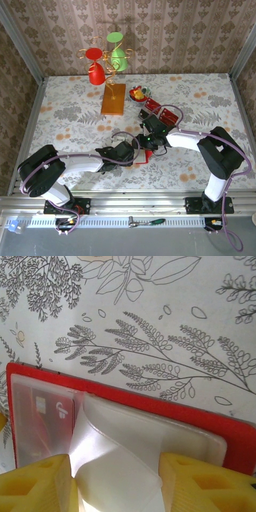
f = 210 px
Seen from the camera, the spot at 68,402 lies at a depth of 0.122 m.
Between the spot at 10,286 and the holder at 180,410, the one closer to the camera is the holder at 180,410.
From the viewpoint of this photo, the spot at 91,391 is 0.116 m away.
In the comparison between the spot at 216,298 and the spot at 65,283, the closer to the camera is the spot at 216,298.
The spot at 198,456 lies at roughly 0.089 m from the camera.
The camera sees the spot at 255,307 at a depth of 0.077 m.
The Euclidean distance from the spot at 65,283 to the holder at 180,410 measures 0.092 m.
